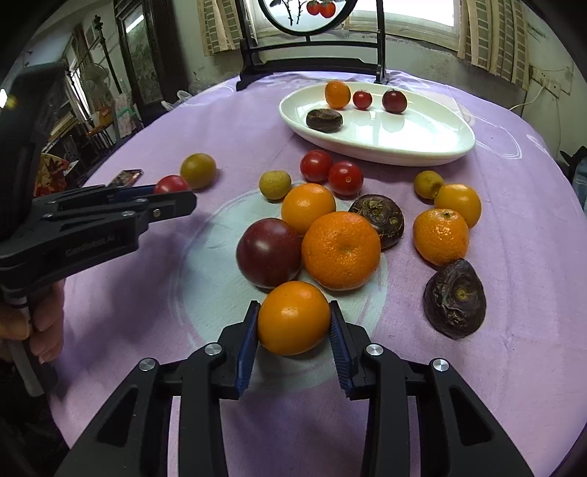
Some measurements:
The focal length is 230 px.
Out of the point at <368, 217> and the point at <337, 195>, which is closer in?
point at <368, 217>

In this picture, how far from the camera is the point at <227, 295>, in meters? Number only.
0.144

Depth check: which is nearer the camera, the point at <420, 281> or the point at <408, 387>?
point at <408, 387>

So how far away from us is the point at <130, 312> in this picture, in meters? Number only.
0.143

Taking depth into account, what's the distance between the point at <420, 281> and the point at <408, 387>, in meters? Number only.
0.086

